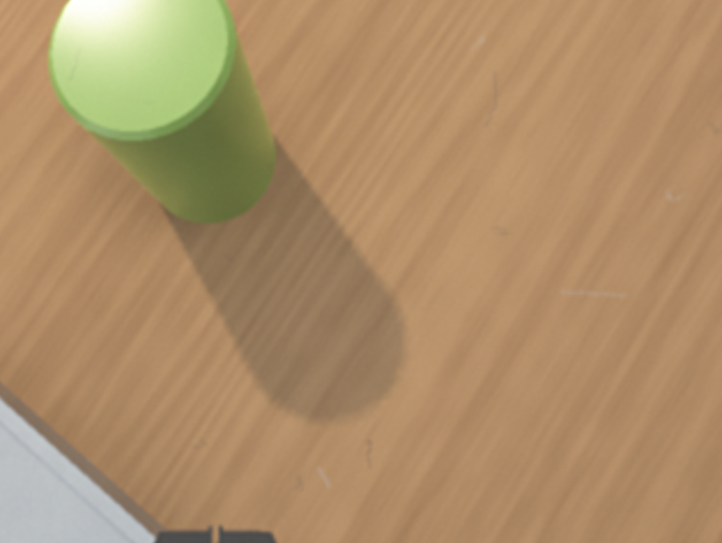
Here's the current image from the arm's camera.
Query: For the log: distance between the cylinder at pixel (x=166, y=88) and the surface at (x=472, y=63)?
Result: 0.094 m.
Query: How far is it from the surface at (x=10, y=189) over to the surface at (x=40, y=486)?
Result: 0.074 m.
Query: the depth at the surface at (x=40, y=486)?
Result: 0.177 m.
